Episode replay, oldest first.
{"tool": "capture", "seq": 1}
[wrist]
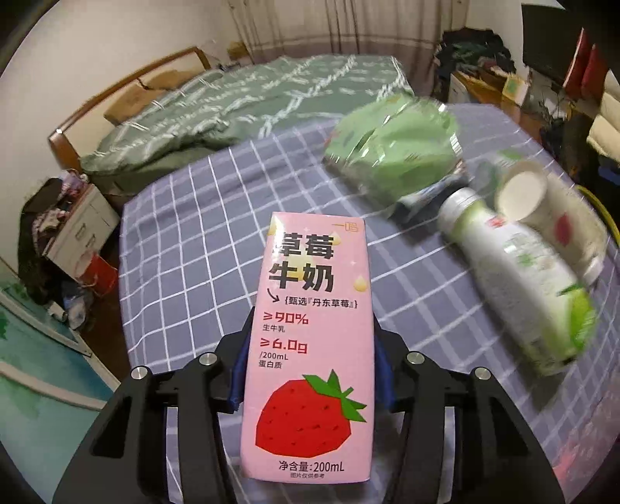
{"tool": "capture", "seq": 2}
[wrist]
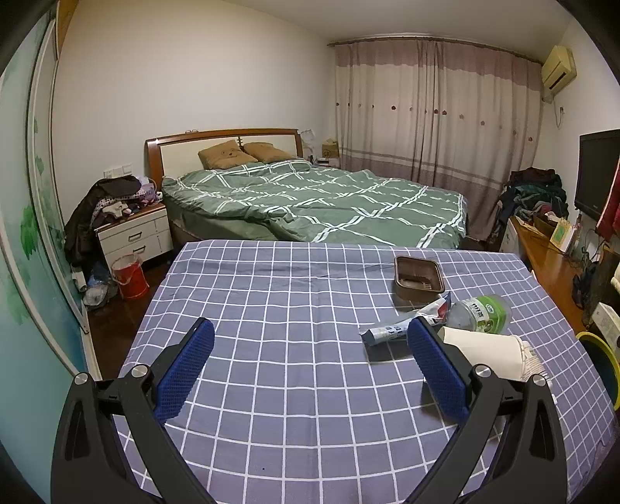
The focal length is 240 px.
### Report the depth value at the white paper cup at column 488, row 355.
Approx. 0.133 meters

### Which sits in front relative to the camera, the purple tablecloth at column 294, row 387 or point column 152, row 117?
The purple tablecloth at column 294, row 387

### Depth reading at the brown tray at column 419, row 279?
Approx. 0.313 meters

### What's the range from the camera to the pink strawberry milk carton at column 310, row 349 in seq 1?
Approx. 0.083 meters

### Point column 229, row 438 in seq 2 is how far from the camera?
Approx. 0.133 meters

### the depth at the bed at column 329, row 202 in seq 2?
Approx. 1.274 meters

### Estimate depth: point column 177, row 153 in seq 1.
Approx. 0.821 meters

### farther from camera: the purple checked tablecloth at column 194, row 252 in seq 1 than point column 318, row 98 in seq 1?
No

